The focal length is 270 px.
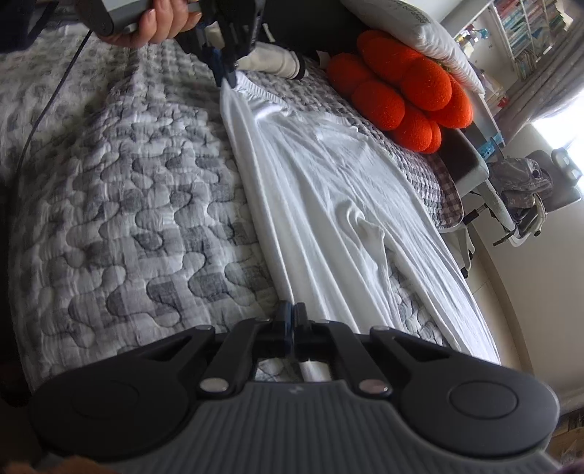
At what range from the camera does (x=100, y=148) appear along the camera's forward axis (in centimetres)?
15.7

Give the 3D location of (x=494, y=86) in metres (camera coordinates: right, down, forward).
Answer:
(1.423, -1.103, 1.280)

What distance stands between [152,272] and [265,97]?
0.956 ft

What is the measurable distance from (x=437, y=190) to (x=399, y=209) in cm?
41.7

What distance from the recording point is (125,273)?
0.431 ft

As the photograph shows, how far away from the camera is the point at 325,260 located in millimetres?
214

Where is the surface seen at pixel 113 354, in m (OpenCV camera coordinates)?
(-0.092, 0.058, 0.109)

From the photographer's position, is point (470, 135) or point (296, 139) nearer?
point (296, 139)

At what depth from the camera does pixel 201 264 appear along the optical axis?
0.524 feet

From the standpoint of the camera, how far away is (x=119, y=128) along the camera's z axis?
17.1cm

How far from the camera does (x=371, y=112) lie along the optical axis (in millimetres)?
534

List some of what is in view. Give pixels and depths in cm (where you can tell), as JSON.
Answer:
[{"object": "bookshelf", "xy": [526, 32]}, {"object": "bright window", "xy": [558, 142]}, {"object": "orange knotted cushion", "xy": [410, 95], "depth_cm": 51.6}, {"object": "swivel chair", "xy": [496, 205], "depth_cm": 107.5}, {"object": "quilted bed", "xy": [127, 182], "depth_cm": 15.6}, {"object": "white pillow", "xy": [412, 28], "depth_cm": 39.6}]

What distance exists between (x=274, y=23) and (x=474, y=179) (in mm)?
747

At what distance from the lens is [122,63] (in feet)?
0.730

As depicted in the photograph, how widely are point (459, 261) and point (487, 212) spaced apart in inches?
26.98

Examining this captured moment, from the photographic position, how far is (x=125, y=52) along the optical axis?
24.0cm

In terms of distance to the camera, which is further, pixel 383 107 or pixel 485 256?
pixel 485 256

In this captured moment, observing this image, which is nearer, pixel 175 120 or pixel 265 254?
pixel 265 254
